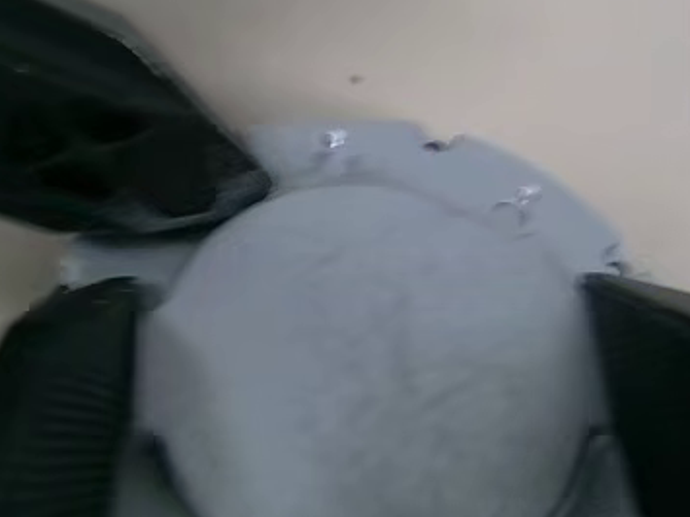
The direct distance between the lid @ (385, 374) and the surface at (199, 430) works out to 22 mm.
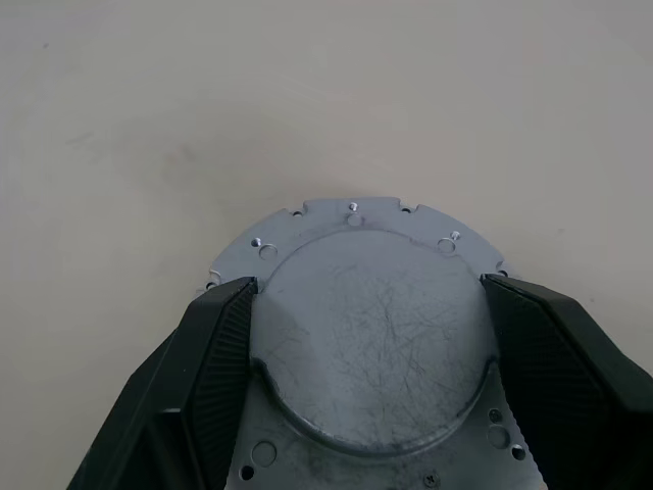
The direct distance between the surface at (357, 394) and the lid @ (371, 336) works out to 13 mm.
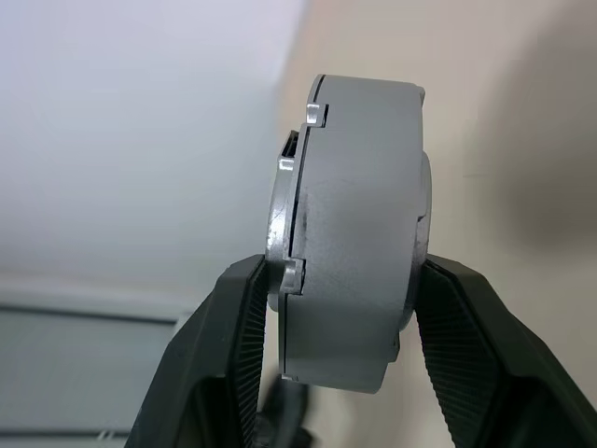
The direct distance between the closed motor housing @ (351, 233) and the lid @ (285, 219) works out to 16 mm.
